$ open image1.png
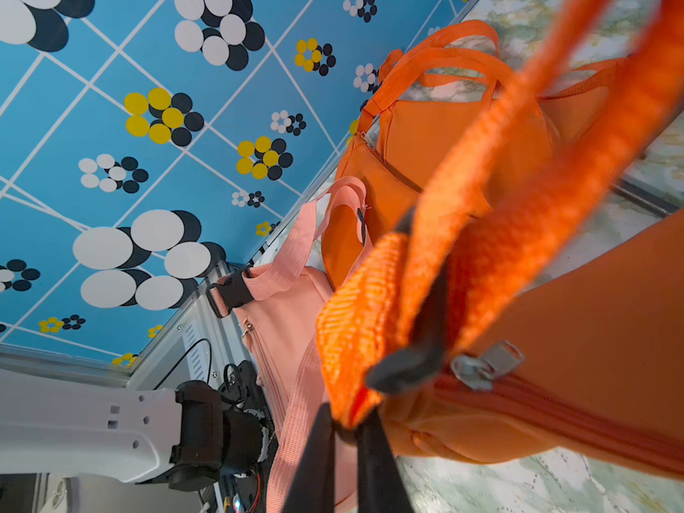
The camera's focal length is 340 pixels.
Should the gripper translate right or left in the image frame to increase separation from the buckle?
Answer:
right
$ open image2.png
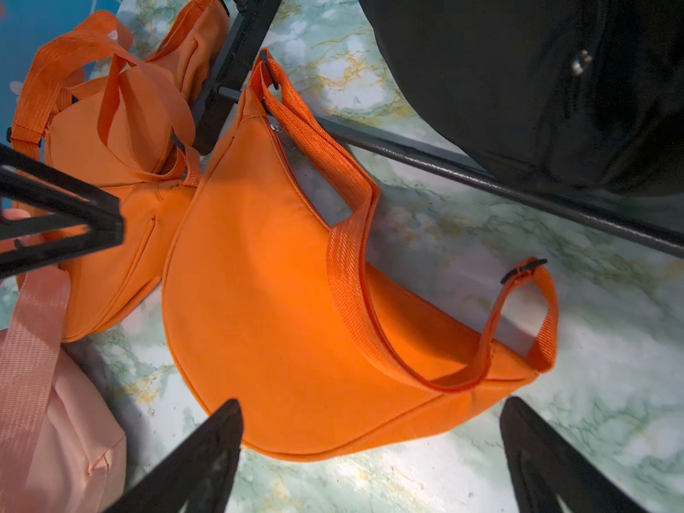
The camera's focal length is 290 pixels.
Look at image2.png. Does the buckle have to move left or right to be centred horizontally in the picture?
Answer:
left
